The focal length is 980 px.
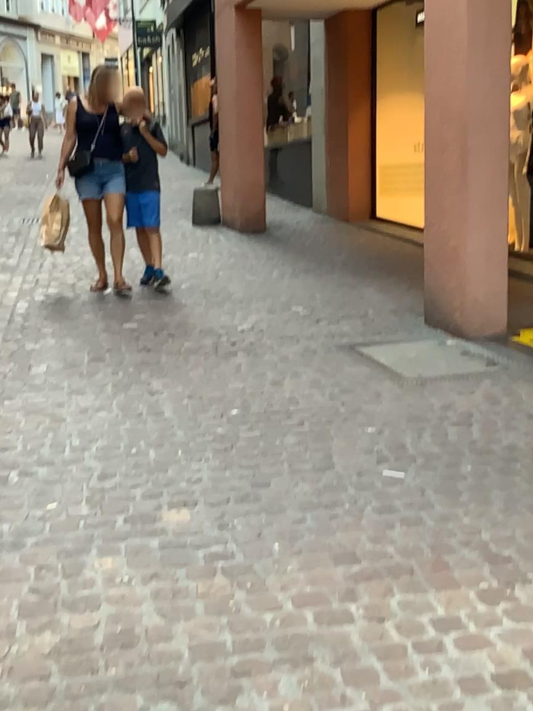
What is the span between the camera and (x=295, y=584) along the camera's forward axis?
9.21ft

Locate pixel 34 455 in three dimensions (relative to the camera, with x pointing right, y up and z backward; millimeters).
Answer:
(-925, -400, -3867)

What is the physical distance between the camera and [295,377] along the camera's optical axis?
495 cm

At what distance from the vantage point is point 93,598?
274 cm

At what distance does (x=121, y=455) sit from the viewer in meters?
3.87

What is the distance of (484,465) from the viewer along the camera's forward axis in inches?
146

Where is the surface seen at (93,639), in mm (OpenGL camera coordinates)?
(-445, -731, -2524)

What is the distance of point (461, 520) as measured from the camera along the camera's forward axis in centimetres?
321

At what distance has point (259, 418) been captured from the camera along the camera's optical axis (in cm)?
432

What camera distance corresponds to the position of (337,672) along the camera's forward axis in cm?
237

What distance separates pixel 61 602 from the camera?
271 centimetres
